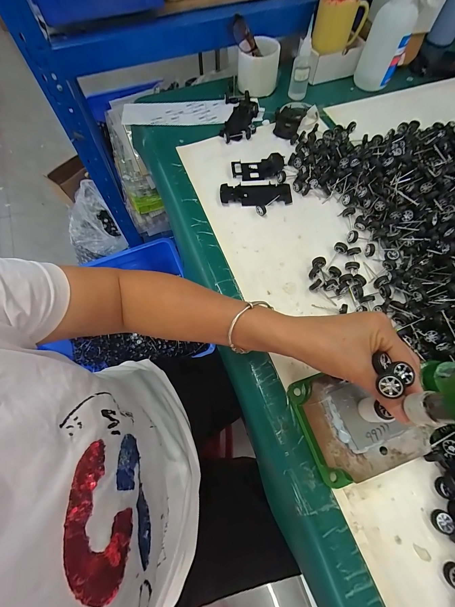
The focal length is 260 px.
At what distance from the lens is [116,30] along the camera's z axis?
510mm

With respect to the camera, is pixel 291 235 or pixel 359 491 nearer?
pixel 359 491

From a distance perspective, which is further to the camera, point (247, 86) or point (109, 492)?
point (247, 86)

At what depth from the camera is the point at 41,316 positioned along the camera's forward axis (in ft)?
0.711

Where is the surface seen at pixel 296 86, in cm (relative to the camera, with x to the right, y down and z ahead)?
(14.9, -47.2, 56.8)

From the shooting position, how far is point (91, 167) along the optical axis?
691 millimetres

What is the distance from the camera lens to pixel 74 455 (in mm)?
192

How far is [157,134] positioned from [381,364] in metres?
0.582

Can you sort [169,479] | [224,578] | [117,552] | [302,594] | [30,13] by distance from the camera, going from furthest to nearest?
[302,594]
[30,13]
[224,578]
[169,479]
[117,552]

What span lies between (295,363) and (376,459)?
0.424ft

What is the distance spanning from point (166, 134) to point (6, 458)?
0.586 m

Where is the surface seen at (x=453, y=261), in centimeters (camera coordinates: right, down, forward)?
(31.5, -5.8, 36.5)

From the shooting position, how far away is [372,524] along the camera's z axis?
0.280 metres

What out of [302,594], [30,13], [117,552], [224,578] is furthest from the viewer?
[302,594]

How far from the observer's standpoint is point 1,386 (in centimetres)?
17.2

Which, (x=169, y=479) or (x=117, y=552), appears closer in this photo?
(x=117, y=552)

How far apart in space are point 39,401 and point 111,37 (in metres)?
0.676

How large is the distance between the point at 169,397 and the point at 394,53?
2.664ft

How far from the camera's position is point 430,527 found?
0.277m

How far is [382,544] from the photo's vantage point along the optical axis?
273 millimetres

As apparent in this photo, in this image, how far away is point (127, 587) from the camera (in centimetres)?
18.5

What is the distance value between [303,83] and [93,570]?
80.1 cm

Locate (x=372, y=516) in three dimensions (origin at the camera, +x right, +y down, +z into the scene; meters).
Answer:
(0.157, 0.231, 0.283)
